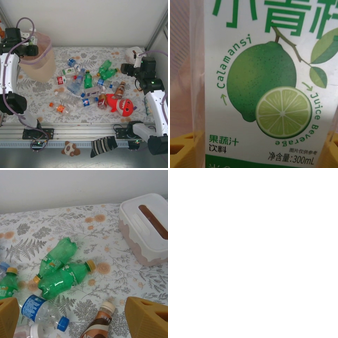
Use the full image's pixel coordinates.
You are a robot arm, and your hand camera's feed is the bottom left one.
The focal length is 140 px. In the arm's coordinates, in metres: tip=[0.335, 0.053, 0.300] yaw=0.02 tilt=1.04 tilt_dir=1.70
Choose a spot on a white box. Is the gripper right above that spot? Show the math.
White box: pixel (151, 226)
Spot straight below the gripper: (92, 329)
Error right in the image ≈ 0.174 m
Error up in the image ≈ 0.227 m
Image right, in the arm's axes = (cos(yaw), sin(yaw)) = (cos(0.02), sin(0.02)) = (1.000, 0.020)
Image up, in the arm's axes = (-sin(yaw), cos(yaw)) = (-0.020, 1.000)
Move = error right × image right + error up × image up = 0.174 × (1.000, 0.020) + 0.227 × (-0.020, 1.000) = (0.169, 0.230) m
Goal = tip + move = (0.335, 0.053) + (0.169, 0.230) = (0.504, 0.283) m
Length of the move = √(0.169² + 0.230²) = 0.285 m
Lined up (within 0.02 m)? 0.285 ≥ 0.02, so no
